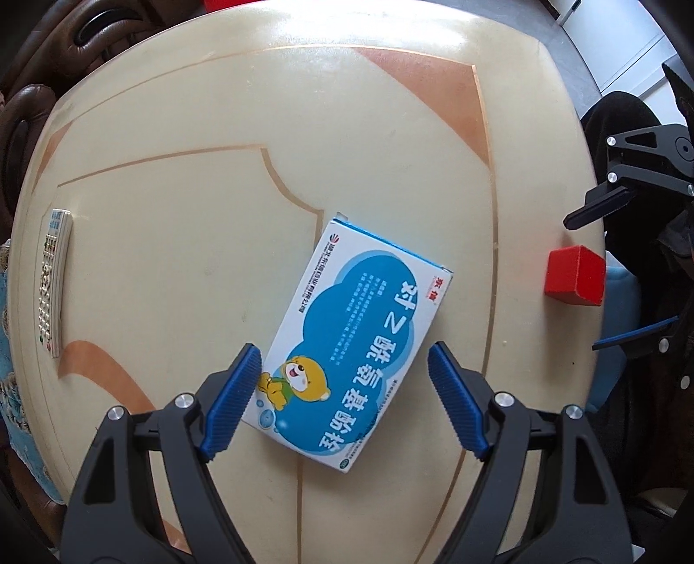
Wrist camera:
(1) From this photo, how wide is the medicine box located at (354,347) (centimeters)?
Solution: 6.0 cm or so.
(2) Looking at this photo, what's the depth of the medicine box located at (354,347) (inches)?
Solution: About 4.4 in from the camera.
